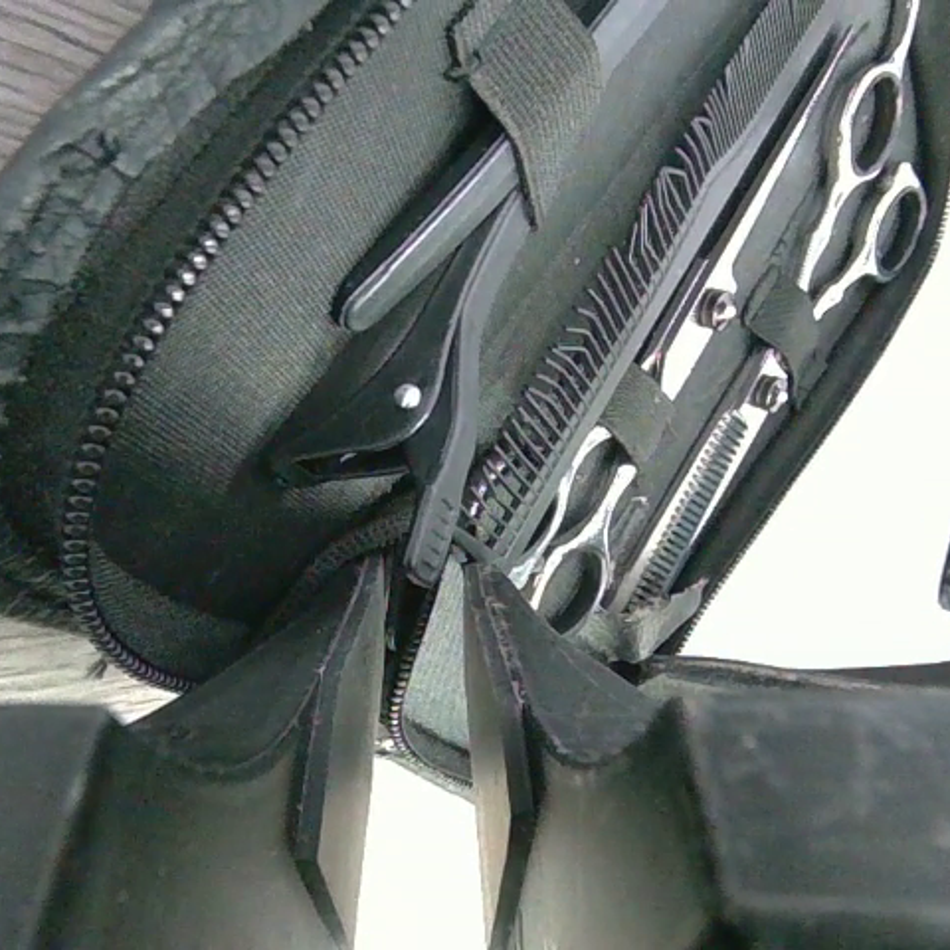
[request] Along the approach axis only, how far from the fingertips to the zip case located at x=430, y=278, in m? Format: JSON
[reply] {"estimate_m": 0.016}
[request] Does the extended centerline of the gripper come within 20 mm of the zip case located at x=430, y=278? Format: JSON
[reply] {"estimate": false}
